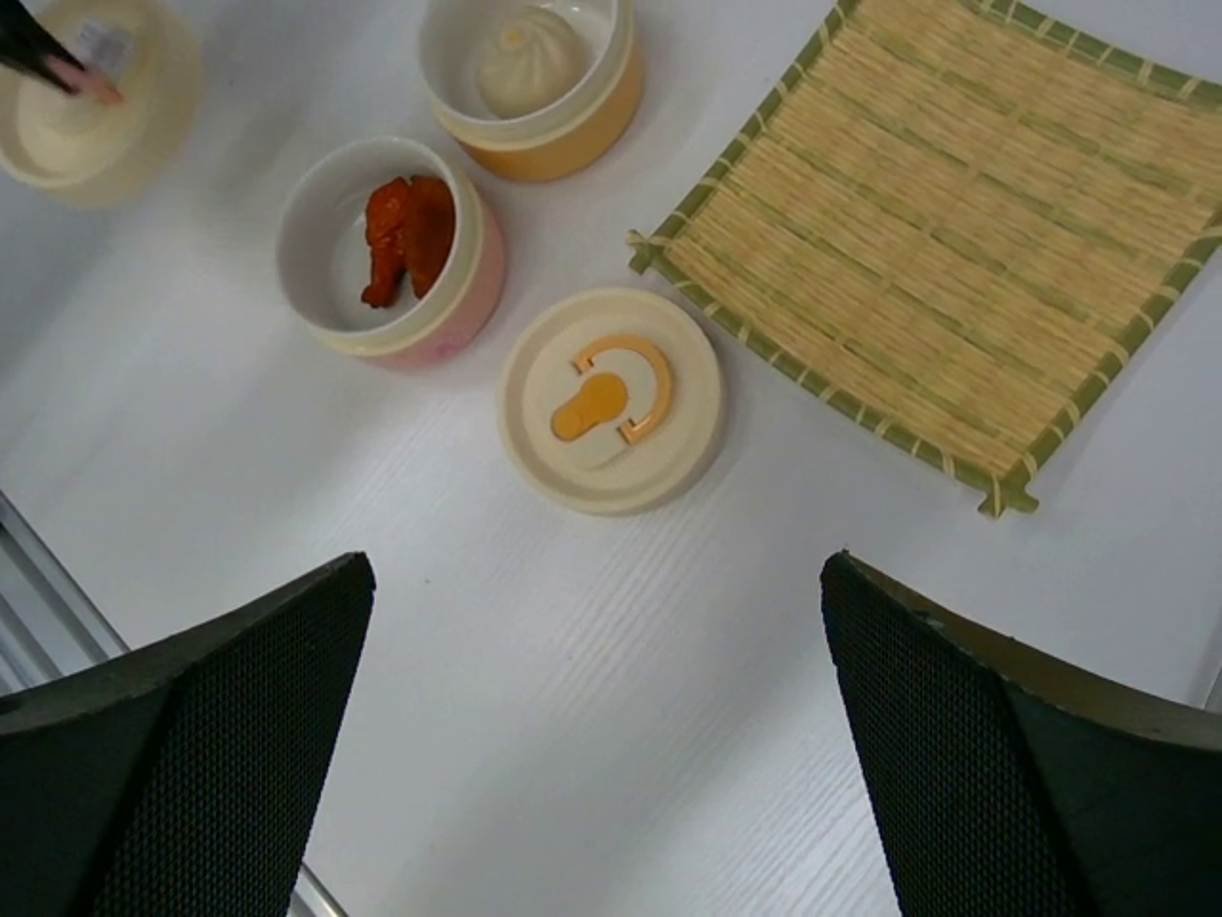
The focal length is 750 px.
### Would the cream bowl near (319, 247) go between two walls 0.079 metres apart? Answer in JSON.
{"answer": false}

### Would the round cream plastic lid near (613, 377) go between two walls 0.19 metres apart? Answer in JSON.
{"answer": true}

